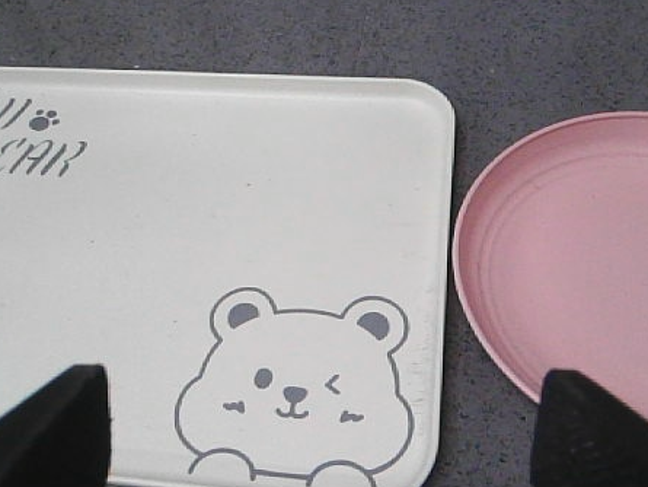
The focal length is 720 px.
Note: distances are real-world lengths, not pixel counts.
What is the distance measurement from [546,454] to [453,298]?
0.878 ft

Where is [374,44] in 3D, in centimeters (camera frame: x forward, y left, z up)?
(50.8, -3.6, 14.0)

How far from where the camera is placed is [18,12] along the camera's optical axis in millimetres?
568

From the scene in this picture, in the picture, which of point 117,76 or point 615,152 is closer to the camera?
point 615,152

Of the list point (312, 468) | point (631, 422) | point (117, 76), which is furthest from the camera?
point (117, 76)

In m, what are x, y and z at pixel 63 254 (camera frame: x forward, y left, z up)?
(0.420, 0.151, -0.006)

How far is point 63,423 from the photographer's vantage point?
3.81 inches

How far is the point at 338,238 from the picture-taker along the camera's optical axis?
0.408 meters

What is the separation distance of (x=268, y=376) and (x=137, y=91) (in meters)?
0.237

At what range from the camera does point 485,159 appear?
1.431 feet

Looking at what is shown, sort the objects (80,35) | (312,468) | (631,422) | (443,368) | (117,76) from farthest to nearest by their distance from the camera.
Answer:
(80,35), (117,76), (443,368), (312,468), (631,422)

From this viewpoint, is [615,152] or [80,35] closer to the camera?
[615,152]

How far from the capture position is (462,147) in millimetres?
442

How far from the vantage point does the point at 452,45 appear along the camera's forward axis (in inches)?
19.66

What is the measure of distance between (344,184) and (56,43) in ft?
0.866

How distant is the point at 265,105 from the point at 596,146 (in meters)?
0.206

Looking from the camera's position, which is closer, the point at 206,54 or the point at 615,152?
the point at 615,152

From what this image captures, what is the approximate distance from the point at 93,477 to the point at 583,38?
46.9 centimetres

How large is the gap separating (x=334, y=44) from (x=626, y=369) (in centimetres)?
29.4

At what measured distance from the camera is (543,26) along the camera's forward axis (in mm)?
502

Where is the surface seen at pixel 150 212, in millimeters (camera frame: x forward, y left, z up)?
(432, 104, 19)

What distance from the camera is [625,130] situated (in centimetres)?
41.0

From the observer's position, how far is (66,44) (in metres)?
0.539
